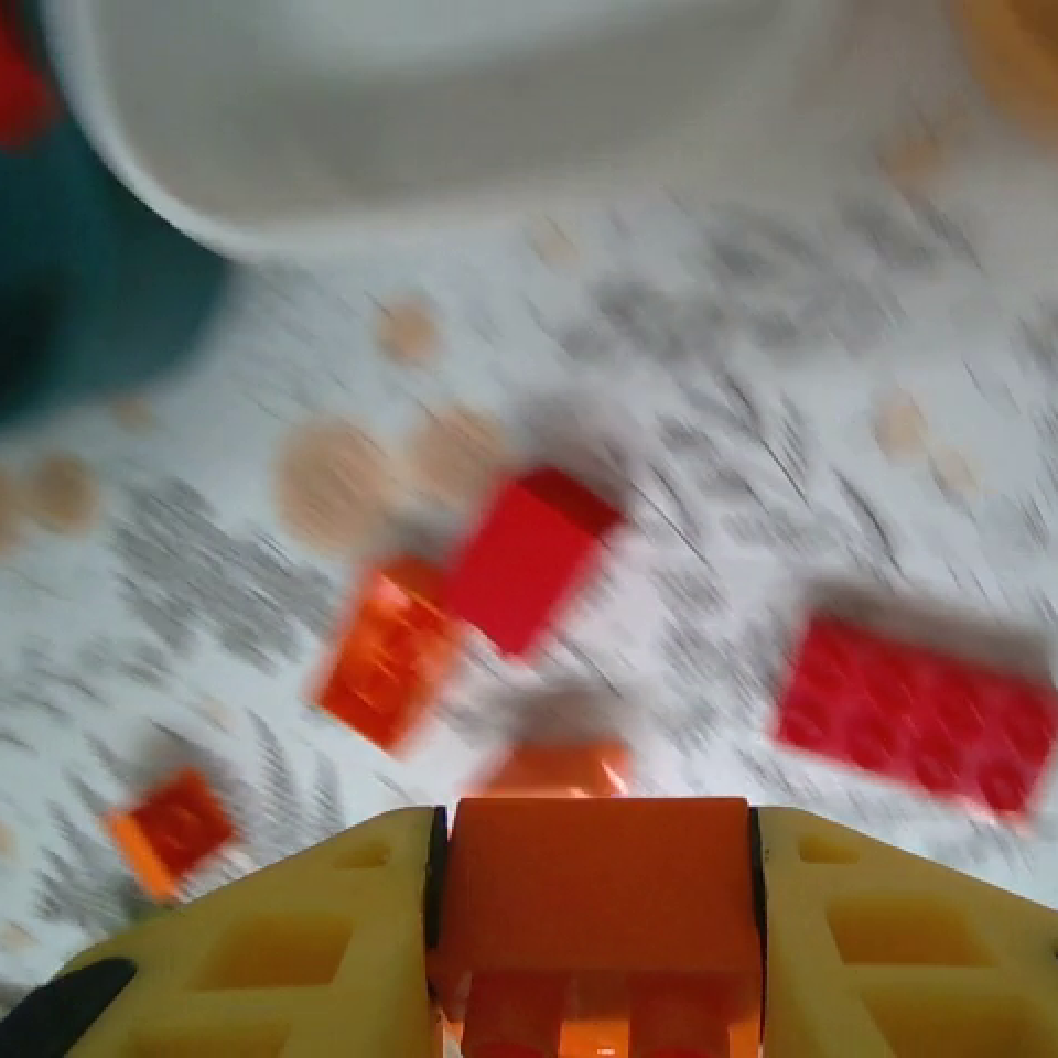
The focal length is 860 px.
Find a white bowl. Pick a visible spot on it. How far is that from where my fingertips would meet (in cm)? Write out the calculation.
Where the fingertips would meet: pixel (592, 856), depth: about 9.3 cm
White bowl: pixel (283, 126), depth: about 23.0 cm
Forward = object depth - fingertip depth = 23.0 - 9.3 = 13.7 cm
Right of the fingertips: about -8.1 cm
Down from the fingertips: about -14.4 cm
Straight-line distance = sqrt(forward^2 + right^2 + down^2) = sqrt(13.7^2 + (-8.1)^2 + (-14.4)^2) = 21.5 cm
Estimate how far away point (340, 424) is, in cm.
25.4
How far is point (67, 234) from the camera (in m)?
0.27
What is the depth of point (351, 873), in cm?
7.6
